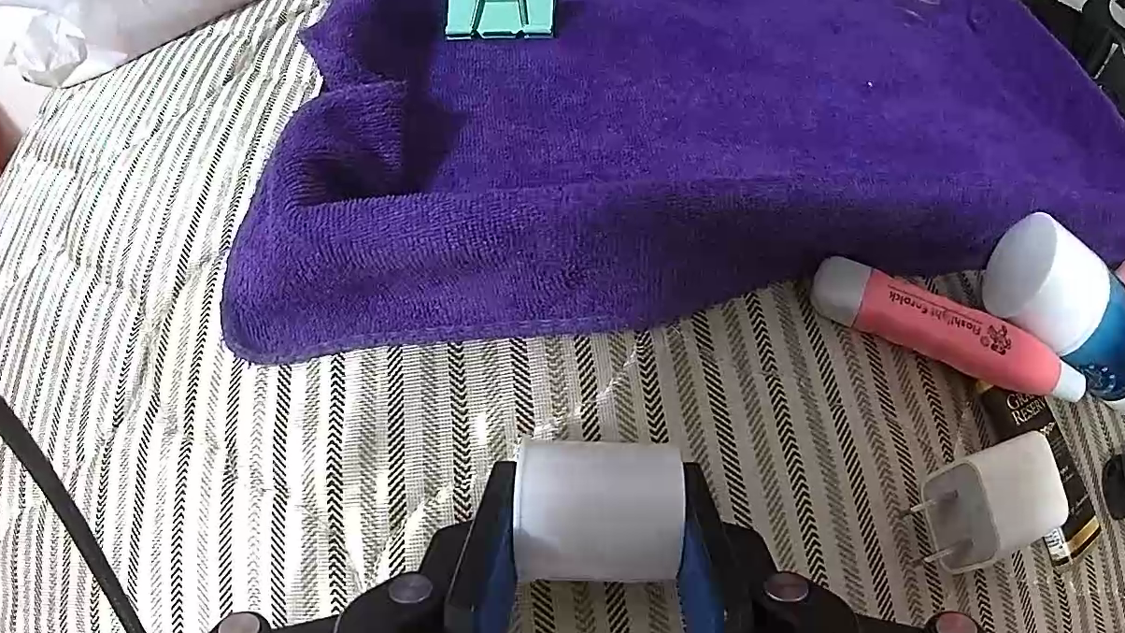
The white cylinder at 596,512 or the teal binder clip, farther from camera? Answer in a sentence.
The teal binder clip, it's more distant.

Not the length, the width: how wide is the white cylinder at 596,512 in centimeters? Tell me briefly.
Roughly 3.1 cm.

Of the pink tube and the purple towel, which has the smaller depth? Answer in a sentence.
It's the pink tube.

